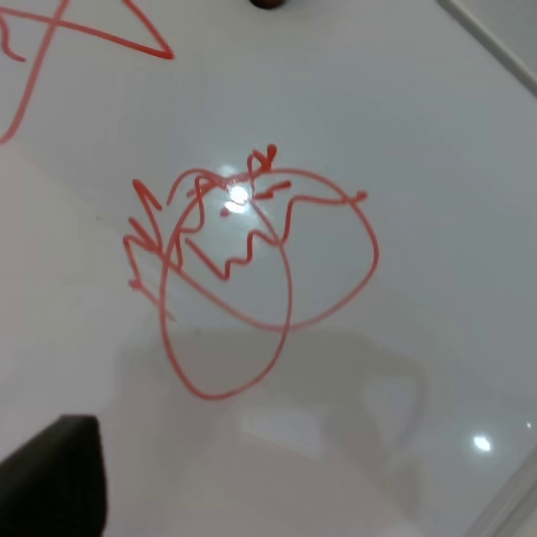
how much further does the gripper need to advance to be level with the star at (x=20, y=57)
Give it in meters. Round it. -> Approx. 0.20 meters
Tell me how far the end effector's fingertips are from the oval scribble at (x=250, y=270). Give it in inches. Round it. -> Approx. 7 inches
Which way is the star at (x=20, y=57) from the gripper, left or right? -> Left
